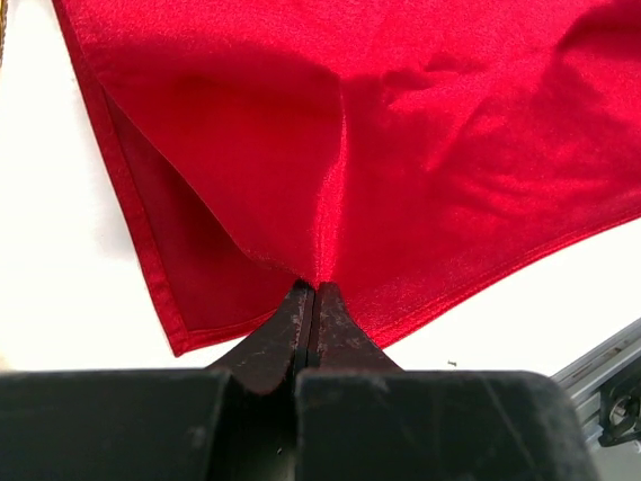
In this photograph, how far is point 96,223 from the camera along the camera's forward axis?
0.618ft

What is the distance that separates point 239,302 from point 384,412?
202 mm

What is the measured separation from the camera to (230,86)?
193mm

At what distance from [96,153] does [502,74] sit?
23.0 cm

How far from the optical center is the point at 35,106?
0.169m

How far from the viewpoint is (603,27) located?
292 millimetres

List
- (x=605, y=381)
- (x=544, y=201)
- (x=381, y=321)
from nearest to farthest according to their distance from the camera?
(x=381, y=321), (x=544, y=201), (x=605, y=381)

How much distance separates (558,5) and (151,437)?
333mm

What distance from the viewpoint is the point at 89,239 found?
18.9 centimetres

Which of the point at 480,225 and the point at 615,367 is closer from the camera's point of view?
the point at 480,225

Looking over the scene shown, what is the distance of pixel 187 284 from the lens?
213 millimetres

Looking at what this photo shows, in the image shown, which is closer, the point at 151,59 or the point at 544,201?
the point at 151,59

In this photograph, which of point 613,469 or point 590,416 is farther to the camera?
point 613,469

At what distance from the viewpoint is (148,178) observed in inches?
7.59

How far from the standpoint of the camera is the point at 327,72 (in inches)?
8.30

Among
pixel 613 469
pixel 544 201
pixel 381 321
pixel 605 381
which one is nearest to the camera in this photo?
pixel 381 321

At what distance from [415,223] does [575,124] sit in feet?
0.486

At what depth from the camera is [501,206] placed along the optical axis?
0.956 ft

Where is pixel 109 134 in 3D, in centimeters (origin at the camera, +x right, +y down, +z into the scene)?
(-8.6, -4.3, 18.2)

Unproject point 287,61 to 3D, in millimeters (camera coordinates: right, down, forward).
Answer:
(-15, -81, 198)

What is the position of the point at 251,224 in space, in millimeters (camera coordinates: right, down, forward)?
(-32, -7, 207)

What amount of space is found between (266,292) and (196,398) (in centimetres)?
20.0

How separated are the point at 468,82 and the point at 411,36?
0.047 meters
